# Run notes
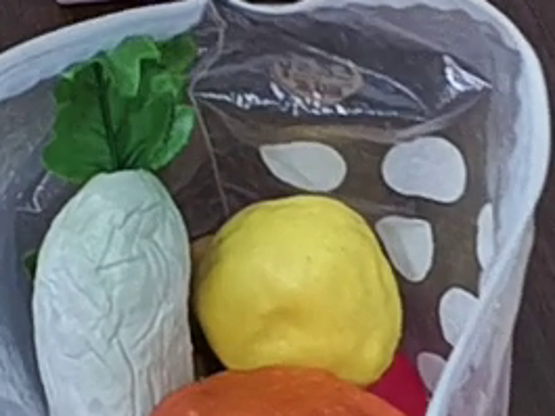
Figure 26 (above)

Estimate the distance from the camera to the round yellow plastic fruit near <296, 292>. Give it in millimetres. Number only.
218

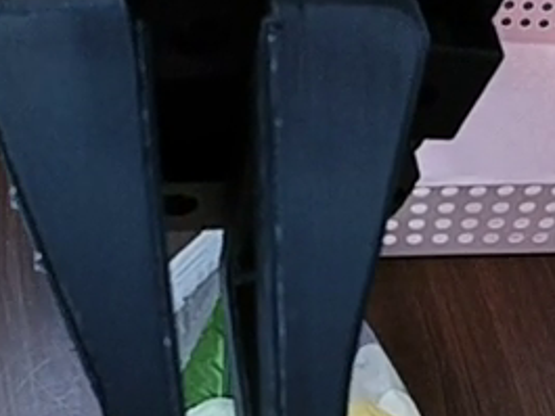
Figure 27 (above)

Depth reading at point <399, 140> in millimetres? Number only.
80

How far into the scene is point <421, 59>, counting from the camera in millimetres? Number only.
82

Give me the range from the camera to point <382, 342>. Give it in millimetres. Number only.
385

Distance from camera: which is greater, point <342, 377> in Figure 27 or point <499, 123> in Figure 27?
point <499, 123> in Figure 27

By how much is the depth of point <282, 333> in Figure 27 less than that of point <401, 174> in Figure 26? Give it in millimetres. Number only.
148

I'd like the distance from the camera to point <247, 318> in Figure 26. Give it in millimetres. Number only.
221

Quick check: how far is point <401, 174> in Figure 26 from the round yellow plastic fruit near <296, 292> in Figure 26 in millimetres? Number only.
50

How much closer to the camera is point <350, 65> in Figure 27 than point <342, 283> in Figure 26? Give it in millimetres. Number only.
139

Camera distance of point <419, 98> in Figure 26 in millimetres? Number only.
208

